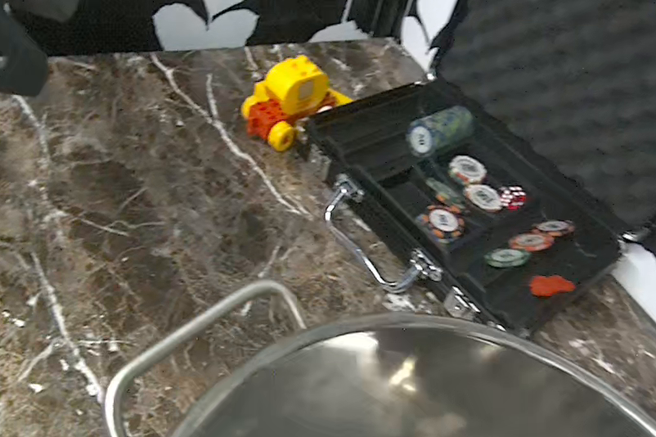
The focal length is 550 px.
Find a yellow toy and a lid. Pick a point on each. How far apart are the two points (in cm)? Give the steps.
Yellow toy: at (296, 92), depth ~ 55.7 cm
Lid: at (623, 51), depth ~ 50.3 cm
Offset across the image ~ 30.0 cm
Depth offset = 55.7 - 50.3 = 5.4 cm
Total distance = sqrt(offset across the image**2 + depth offset**2) = sqrt(30.0**2 + 5.4**2) = 30.5 cm
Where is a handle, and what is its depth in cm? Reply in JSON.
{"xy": [345, 191], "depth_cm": 52.1}
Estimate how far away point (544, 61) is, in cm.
56.0
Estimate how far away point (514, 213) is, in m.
0.572
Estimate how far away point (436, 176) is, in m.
0.582
